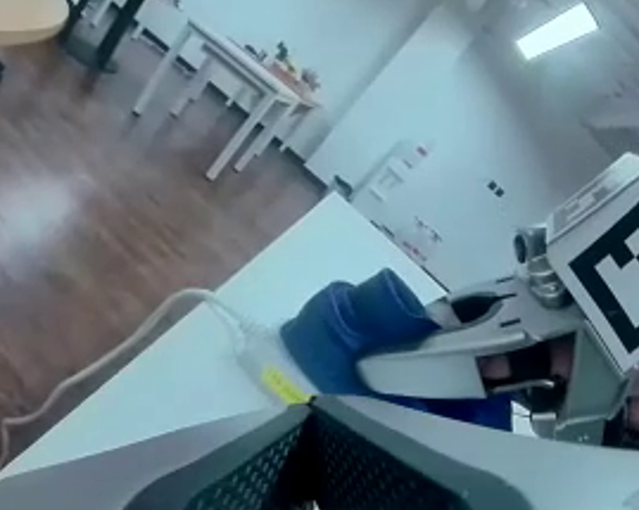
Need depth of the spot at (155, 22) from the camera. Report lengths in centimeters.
343.1 cm.
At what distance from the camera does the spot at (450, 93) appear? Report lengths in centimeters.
330.5 cm.
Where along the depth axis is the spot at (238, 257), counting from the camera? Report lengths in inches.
70.6 in.
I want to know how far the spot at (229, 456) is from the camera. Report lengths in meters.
0.078 m.
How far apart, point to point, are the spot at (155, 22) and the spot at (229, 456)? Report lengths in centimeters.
475.3 cm.
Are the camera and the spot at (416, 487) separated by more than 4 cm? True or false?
True.
